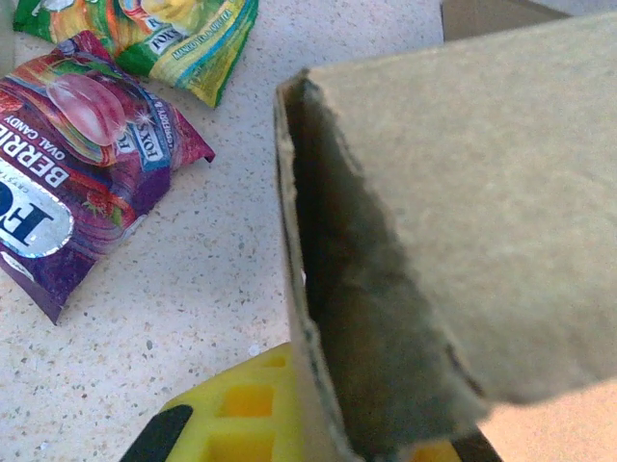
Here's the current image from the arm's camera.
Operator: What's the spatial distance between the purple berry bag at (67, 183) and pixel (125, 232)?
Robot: 4.5 cm
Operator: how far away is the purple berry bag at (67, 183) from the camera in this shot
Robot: 21.0 cm
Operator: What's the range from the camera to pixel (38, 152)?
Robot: 20.3 cm
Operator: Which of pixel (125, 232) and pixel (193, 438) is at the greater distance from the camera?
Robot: pixel (125, 232)
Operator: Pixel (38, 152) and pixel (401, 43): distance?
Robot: 34.3 cm
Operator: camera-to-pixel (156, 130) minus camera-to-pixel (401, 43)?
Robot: -14.7 cm
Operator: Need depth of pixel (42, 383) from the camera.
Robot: 20.4 cm
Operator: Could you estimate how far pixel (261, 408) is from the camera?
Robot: 7.1 cm
